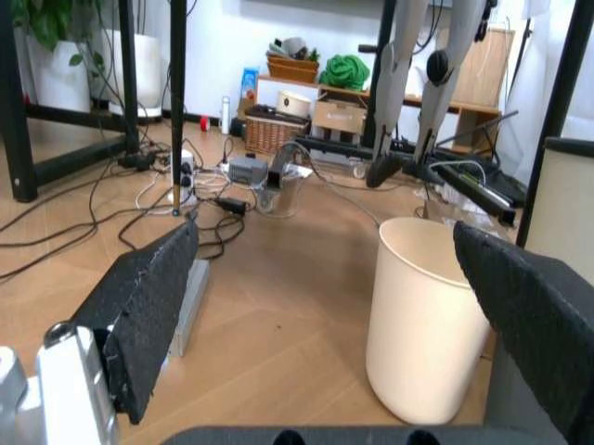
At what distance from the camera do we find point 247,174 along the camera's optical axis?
5.060ft

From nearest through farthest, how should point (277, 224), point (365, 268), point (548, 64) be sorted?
1. point (365, 268)
2. point (277, 224)
3. point (548, 64)

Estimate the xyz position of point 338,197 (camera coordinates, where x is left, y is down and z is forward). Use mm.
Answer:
(-222, -100, 1578)

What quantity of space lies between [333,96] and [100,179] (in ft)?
5.170

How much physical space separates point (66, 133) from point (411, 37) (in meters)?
2.056

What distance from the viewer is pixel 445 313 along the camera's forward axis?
1.509ft

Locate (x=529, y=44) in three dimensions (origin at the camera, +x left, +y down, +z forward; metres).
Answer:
(-1.516, -0.874, 1.934)

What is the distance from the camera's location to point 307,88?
7.331 feet

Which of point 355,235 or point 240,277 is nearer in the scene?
point 240,277

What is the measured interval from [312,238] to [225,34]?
1.939 m

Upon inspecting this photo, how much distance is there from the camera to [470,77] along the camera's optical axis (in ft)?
7.116

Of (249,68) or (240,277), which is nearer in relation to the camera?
(240,277)

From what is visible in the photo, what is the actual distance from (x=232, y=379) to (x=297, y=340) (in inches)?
6.85

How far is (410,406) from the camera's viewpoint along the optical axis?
532 mm

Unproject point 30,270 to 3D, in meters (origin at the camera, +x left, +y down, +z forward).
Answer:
(0.706, 0.094, 0.783)

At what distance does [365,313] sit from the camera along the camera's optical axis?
2.696ft

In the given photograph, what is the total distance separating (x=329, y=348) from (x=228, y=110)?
81.81 inches

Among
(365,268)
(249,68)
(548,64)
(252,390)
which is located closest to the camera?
(252,390)

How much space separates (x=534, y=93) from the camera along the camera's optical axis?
72.94 inches

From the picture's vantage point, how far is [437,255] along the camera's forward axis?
0.639m

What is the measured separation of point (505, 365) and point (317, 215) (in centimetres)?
92.6

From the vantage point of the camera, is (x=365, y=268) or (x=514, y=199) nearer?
(x=365, y=268)

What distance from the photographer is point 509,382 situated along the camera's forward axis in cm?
46.8
